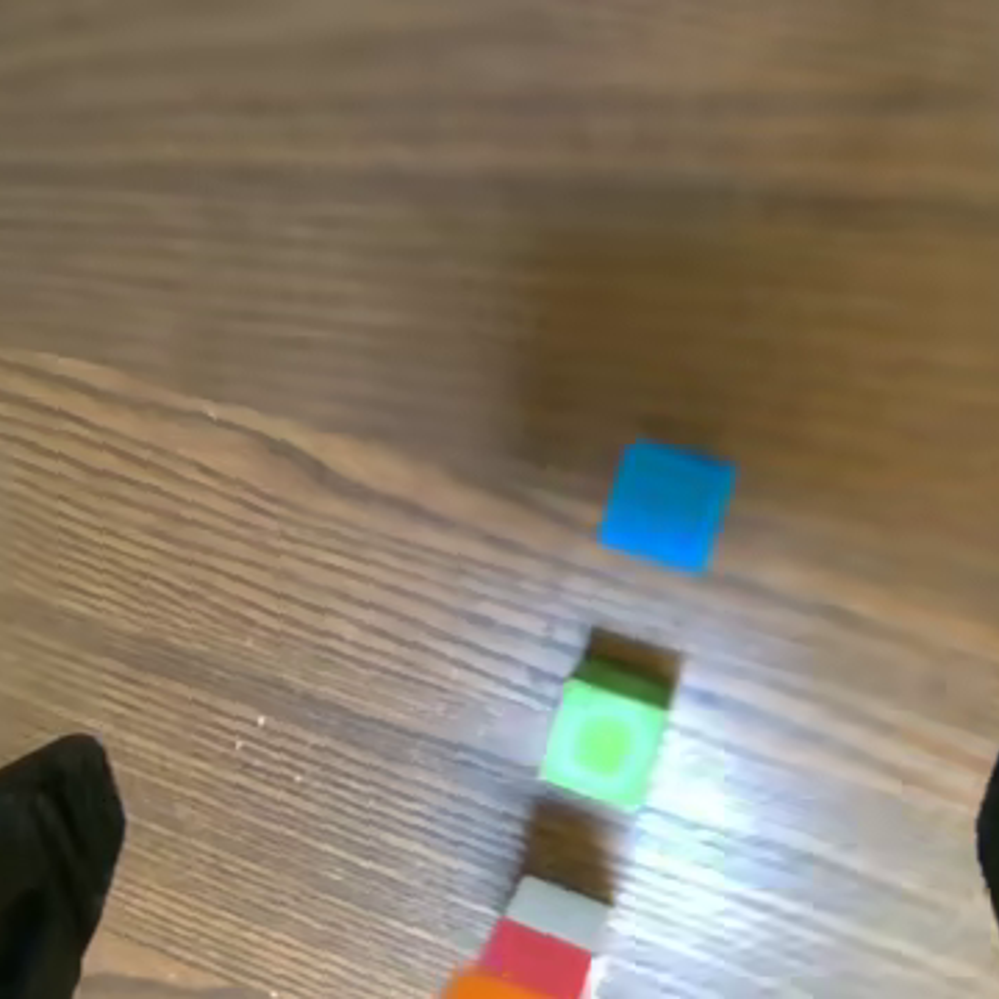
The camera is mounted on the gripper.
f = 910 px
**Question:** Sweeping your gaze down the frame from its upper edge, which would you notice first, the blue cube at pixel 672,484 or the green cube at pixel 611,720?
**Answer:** The blue cube

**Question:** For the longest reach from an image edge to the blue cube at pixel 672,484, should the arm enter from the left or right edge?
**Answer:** Left

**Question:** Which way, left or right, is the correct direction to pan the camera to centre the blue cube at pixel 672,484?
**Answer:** Right

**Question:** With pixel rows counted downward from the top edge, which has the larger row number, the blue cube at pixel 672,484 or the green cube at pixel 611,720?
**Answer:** The green cube

